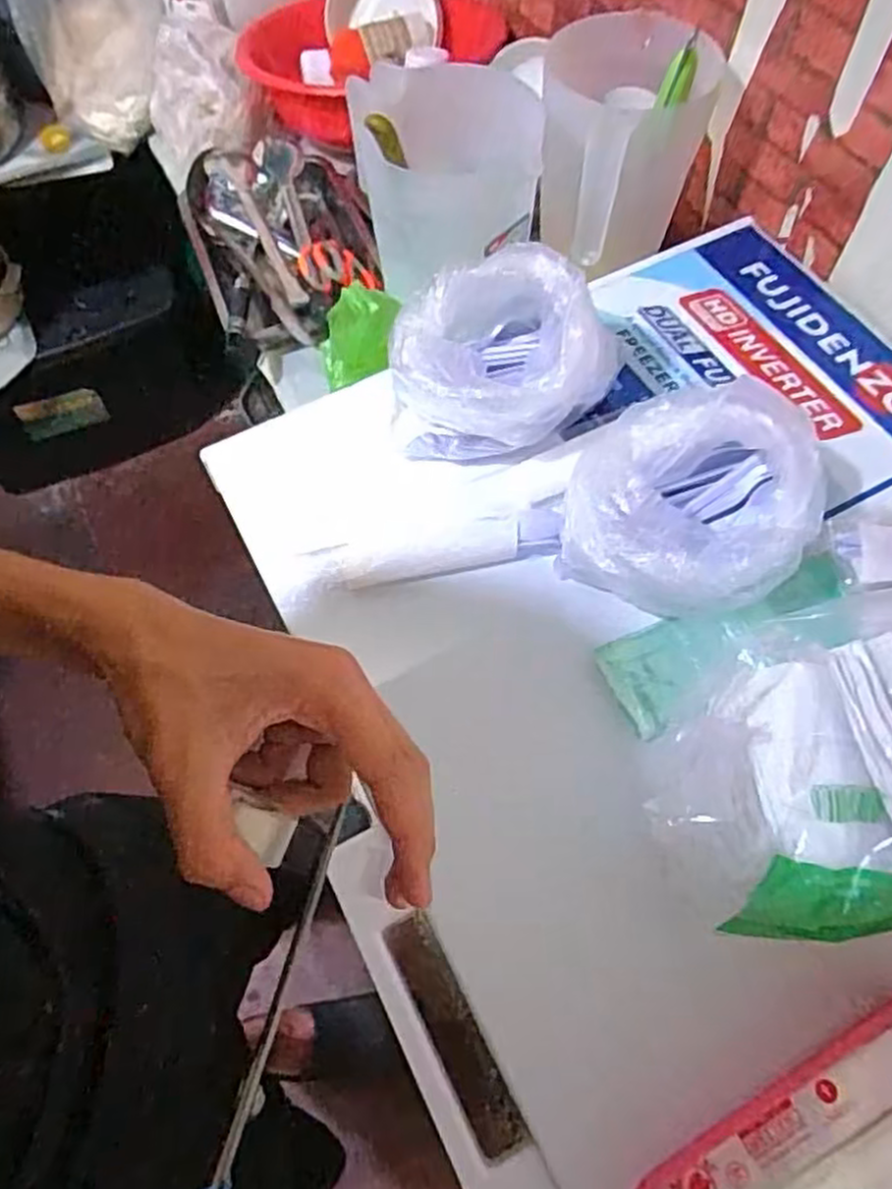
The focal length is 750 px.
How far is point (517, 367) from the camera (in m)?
0.532
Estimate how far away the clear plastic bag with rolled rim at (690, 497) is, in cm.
53.9
